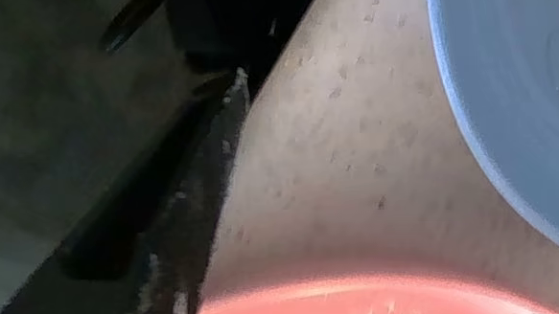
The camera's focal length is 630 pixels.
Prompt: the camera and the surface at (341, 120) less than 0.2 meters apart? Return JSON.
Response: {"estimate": true}

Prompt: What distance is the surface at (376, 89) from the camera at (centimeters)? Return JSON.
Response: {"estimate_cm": 16.4}

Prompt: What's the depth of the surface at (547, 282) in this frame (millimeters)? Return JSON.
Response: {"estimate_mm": 200}

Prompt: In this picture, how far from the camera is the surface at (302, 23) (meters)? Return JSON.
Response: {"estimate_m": 0.158}

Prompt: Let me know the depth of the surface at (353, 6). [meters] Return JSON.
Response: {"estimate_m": 0.155}

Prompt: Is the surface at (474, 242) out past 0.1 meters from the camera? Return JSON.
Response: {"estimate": true}

